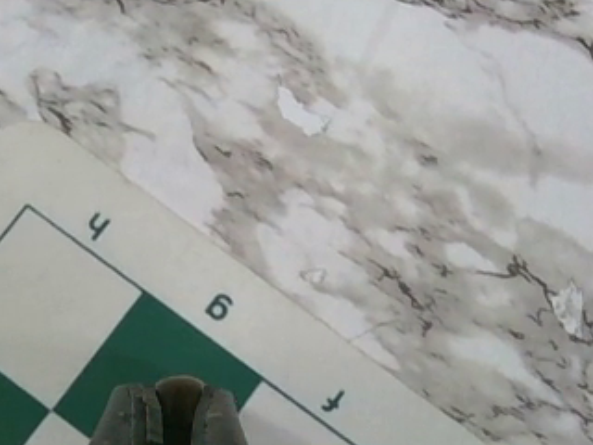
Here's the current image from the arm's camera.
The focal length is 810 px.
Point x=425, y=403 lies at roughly 20.2 cm from the camera.
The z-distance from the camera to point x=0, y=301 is 19.4 cm.
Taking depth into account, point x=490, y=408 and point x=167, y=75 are 12.0 cm apart.
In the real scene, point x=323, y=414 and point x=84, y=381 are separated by 6.0 cm, point to point.
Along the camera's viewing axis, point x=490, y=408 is 20.5 cm out.
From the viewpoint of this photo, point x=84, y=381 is 19.2 cm away.
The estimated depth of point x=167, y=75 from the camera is 21.7 cm.
